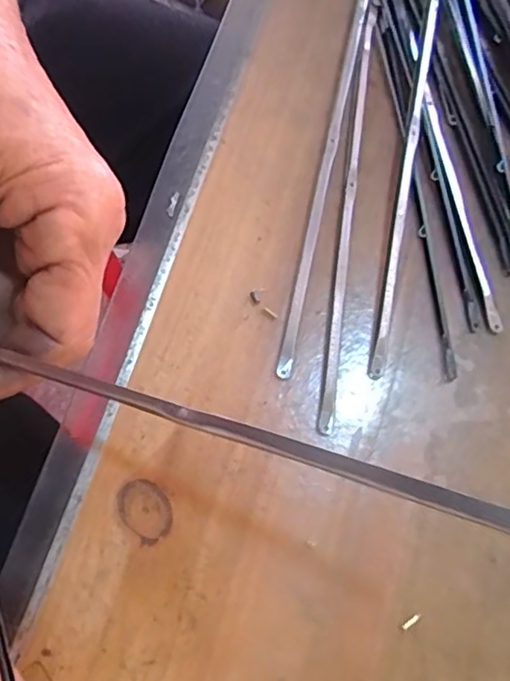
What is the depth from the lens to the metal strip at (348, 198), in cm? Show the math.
Edges: (370, 10), (324, 437)
Physical span across the line of sight ≈ 16.1 cm
Span in pixels = √((370 - 324)² + (437 - 10)²) = 429 px
Focal length ≈ 580 px
Depth = focal length × physical span / span in pixels = 580 × 16.1 / 429 = 21.8 cm
